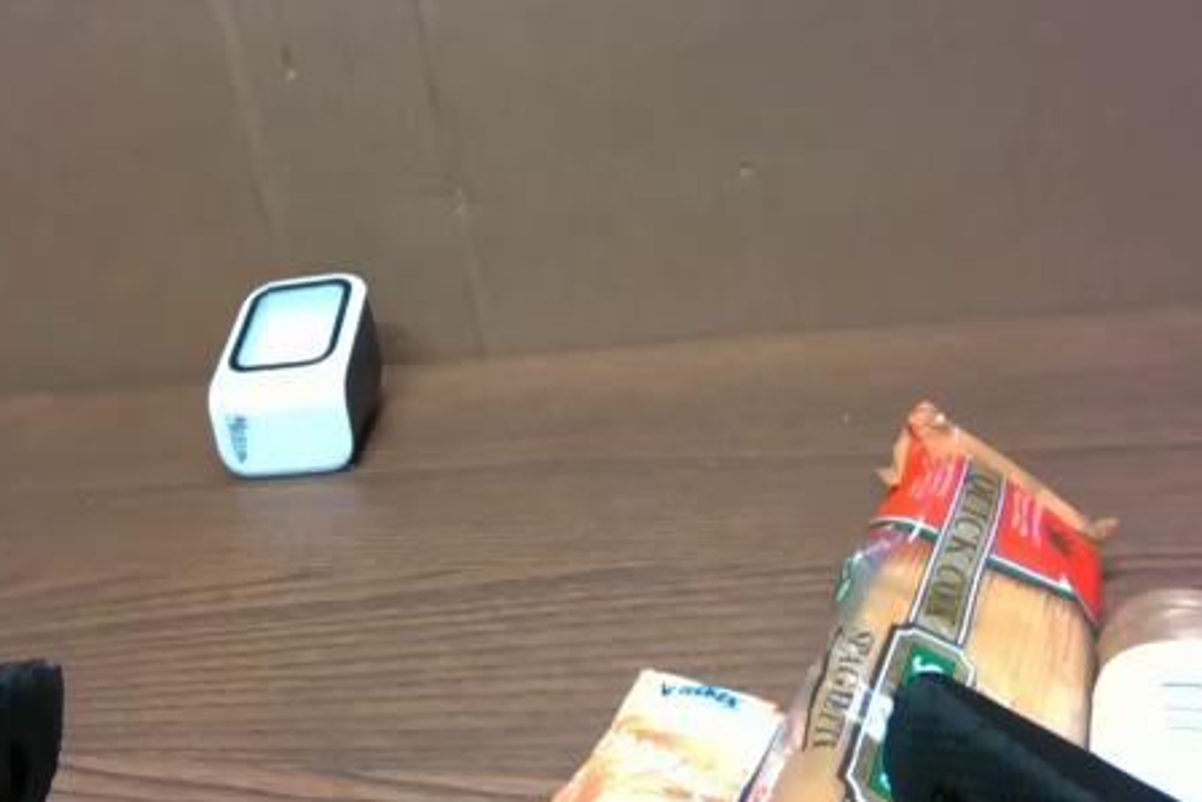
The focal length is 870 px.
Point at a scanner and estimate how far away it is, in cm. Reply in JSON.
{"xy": [291, 379], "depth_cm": 52.4}
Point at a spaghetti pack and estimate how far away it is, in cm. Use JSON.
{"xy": [967, 639], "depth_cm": 27.7}
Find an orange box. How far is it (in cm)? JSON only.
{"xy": [669, 773], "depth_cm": 26.5}
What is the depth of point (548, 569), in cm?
41.4
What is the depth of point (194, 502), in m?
0.534
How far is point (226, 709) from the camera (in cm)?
36.6
